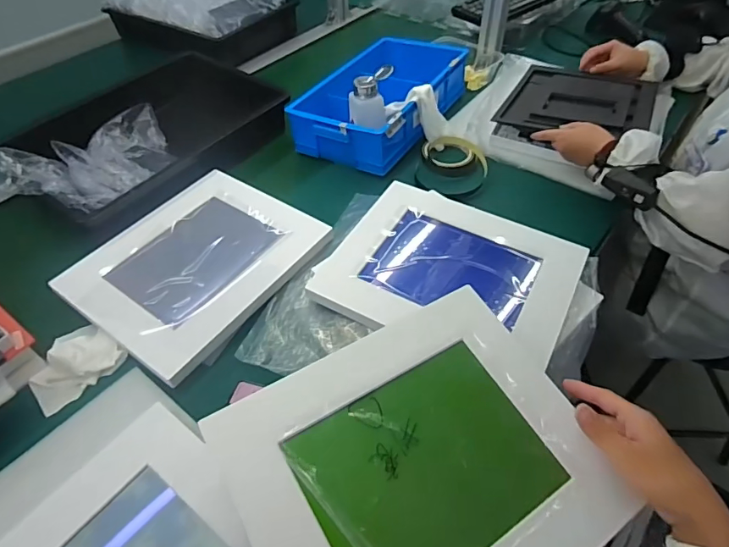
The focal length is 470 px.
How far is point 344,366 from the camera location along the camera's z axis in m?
0.45

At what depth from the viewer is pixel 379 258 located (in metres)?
0.64

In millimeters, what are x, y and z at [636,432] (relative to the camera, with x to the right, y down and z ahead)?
(230, 135, 402)

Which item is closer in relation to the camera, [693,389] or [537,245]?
[537,245]

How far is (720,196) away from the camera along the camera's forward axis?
580mm

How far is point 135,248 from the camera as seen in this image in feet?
2.20

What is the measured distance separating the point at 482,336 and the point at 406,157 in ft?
1.48

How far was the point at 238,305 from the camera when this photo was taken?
620 mm

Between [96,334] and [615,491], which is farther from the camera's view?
[96,334]

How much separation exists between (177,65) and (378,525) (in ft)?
3.23

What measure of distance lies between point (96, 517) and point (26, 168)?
0.50 meters

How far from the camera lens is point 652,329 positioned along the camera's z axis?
87.5cm

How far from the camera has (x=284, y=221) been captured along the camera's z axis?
0.70m

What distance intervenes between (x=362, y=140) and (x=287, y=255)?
244mm

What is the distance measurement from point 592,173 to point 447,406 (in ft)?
1.59

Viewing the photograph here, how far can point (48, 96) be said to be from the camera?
1294 mm

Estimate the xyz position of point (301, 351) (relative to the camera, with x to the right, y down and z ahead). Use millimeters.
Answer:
(-78, 98, 591)

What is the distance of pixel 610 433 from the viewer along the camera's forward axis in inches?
16.08

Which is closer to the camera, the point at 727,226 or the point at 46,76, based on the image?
the point at 727,226

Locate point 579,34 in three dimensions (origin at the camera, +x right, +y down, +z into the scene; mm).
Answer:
(514, -571, 1133)

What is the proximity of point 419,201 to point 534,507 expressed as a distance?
17.53 inches

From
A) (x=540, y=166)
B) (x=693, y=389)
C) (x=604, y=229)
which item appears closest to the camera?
(x=604, y=229)

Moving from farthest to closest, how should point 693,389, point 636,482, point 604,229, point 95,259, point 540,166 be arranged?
point 693,389 > point 540,166 > point 604,229 > point 95,259 > point 636,482
